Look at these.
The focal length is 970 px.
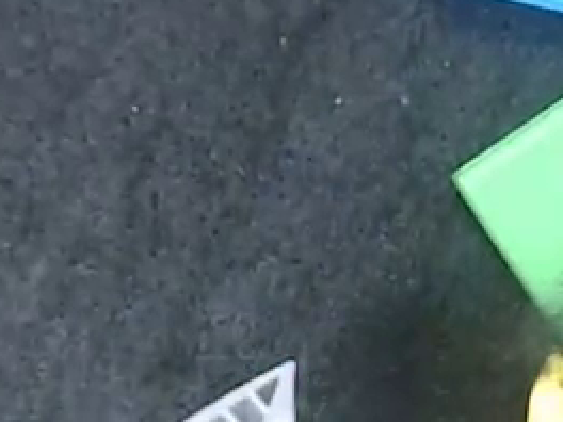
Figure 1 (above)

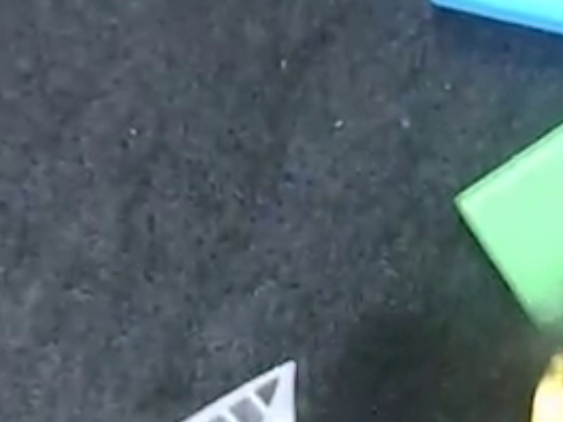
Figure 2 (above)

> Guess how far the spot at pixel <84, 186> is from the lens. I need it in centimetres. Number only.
13.6
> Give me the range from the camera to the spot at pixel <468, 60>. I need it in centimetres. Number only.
13.1
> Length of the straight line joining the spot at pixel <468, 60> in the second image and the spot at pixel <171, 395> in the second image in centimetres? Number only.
6.2
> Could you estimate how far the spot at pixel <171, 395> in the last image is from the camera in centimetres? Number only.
13.6
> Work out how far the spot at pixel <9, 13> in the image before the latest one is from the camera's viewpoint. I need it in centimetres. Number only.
13.8
